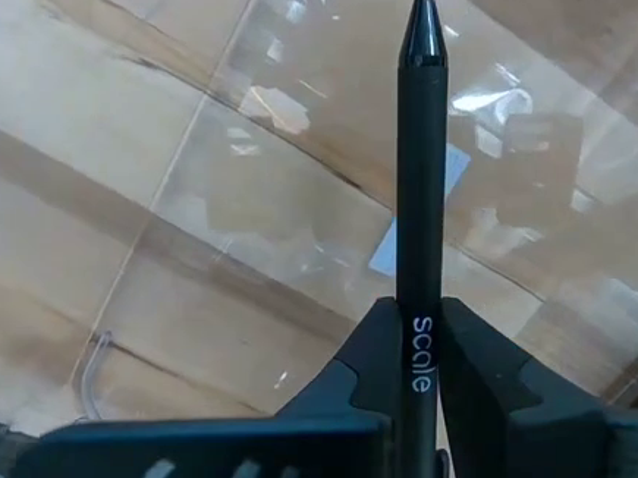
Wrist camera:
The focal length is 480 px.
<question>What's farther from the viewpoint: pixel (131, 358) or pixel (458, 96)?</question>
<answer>The farther one is pixel (131, 358).</answer>
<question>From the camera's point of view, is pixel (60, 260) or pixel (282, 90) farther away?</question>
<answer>Pixel (60, 260).</answer>
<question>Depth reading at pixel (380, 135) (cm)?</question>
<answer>About 12.2 cm.</answer>
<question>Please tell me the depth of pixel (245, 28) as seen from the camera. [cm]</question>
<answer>Around 11.7 cm.</answer>
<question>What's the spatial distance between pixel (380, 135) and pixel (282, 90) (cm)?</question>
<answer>It's about 2.7 cm.</answer>
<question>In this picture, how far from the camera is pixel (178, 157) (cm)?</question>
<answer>It's about 13.1 cm away.</answer>
